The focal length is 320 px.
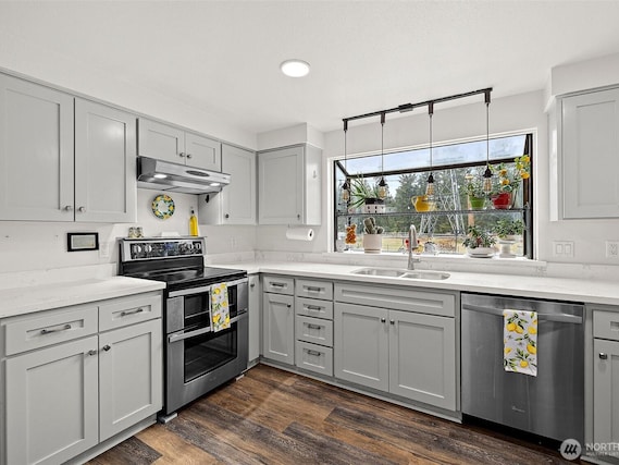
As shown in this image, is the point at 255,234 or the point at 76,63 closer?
the point at 76,63

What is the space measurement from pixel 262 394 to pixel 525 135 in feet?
9.94

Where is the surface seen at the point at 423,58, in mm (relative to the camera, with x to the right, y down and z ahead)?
(726, -1106, 2033)

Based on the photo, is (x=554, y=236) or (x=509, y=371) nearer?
(x=509, y=371)

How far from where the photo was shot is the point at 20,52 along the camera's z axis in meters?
1.79

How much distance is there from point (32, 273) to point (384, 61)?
8.69 ft

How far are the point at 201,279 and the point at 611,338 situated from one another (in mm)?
2531

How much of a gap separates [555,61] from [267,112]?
219 cm

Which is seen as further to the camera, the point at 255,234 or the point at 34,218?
the point at 255,234

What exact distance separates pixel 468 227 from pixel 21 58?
3.39 metres

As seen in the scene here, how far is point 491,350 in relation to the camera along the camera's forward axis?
6.61 ft

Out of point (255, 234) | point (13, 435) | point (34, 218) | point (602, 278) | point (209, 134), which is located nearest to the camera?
point (13, 435)

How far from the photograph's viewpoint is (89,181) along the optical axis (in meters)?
2.13

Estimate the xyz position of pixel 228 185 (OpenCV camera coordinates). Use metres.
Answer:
(-0.81, -0.47, 3.23)

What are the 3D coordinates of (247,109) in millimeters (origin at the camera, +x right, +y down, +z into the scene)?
(-560, -1110, 2903)

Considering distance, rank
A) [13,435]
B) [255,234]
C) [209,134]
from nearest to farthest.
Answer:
1. [13,435]
2. [209,134]
3. [255,234]

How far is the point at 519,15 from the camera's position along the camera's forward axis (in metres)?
1.63

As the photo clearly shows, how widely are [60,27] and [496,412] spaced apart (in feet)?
11.0

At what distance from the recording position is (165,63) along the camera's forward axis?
2.10 m

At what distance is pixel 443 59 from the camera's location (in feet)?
6.71

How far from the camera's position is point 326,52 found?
1978 mm

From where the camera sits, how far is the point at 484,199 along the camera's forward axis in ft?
9.09

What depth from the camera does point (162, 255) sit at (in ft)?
9.14
